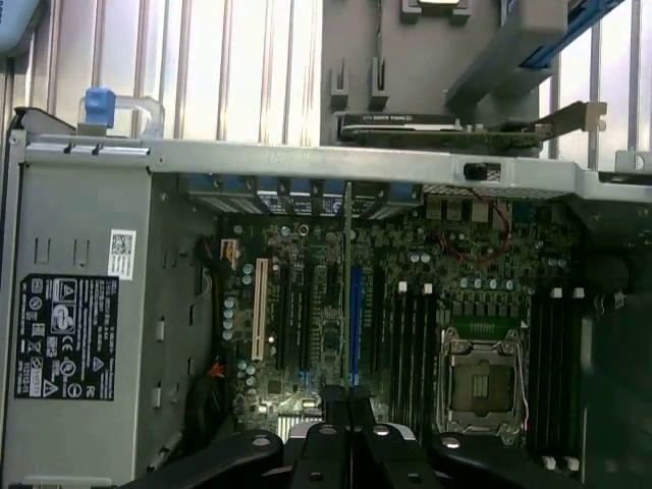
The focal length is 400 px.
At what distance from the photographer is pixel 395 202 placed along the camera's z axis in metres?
0.249

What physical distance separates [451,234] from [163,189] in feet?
0.772

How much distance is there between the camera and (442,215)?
13.57 inches

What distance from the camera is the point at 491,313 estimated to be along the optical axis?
351 mm

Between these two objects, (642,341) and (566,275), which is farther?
(566,275)

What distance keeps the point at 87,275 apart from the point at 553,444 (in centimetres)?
39.1

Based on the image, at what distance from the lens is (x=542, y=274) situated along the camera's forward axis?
360mm

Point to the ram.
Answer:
(347, 275)

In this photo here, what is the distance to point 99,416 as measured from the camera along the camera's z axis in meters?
0.204

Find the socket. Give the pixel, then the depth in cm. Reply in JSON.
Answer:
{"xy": [484, 382], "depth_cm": 35.3}

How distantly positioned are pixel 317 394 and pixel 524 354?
18.8cm

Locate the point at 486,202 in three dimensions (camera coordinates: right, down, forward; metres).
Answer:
(0.134, -0.039, 0.331)

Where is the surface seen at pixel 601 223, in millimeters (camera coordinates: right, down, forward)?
(206, -19, 296)

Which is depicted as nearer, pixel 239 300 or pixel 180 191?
pixel 180 191

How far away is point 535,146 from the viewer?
317 millimetres

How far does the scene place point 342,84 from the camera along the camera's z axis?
14.03 inches

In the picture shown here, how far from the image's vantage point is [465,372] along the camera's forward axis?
13.86 inches

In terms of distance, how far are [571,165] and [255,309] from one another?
0.809 ft

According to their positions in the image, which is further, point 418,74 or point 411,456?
point 418,74
